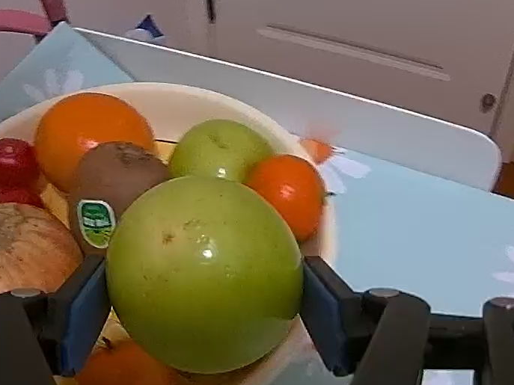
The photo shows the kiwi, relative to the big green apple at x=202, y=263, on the left.
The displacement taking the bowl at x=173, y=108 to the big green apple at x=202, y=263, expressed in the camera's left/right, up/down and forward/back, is 1.5cm right, 4.2cm down and 19.0cm back.
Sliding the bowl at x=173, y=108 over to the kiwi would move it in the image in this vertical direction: down.
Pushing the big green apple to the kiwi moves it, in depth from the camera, farther
